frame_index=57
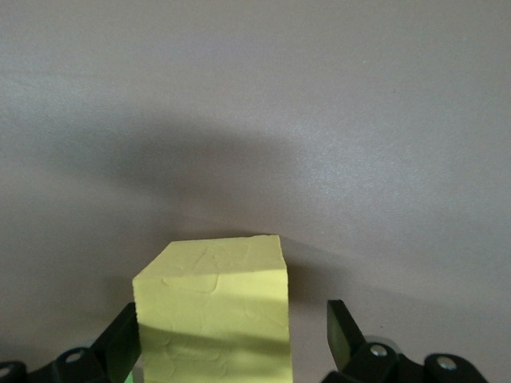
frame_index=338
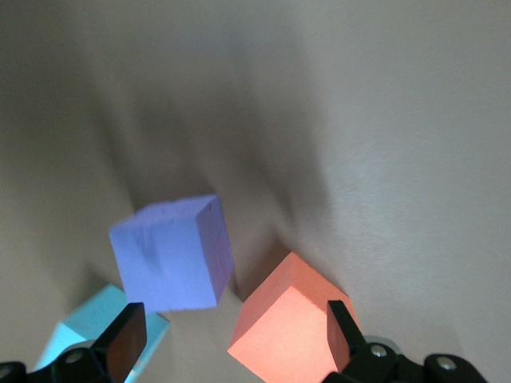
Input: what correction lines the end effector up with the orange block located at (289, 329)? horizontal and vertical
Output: Right 1.2 inches, down 1.0 inches.
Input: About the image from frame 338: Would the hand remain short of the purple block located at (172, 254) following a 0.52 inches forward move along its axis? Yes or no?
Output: Yes.
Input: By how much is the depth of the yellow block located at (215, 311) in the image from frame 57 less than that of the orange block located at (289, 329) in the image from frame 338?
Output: 2.5 inches.
